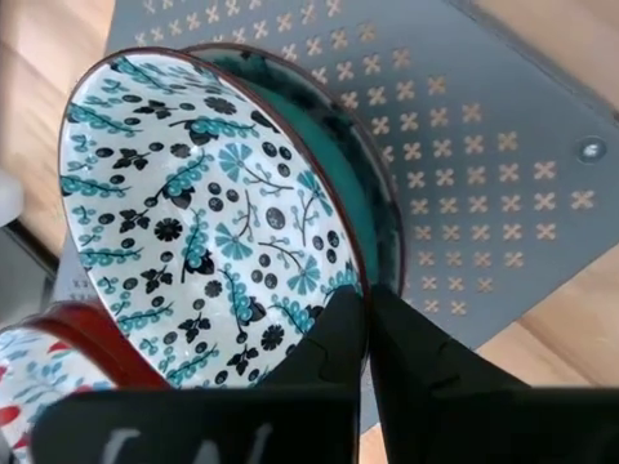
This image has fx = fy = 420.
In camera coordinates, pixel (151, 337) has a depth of 161 mm.
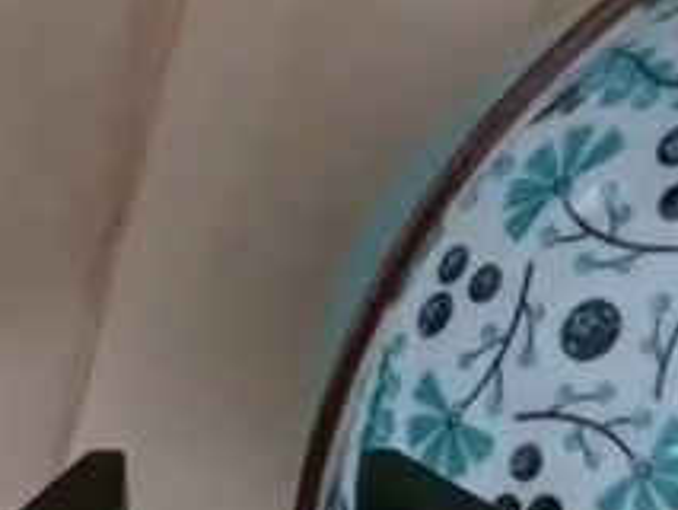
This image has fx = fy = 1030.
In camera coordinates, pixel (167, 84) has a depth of 129 mm.
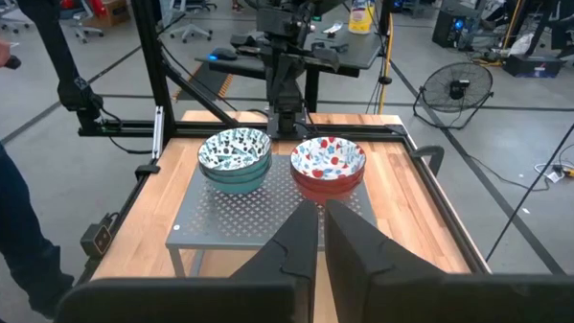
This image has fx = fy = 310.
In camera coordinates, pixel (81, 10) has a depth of 4448 mm.
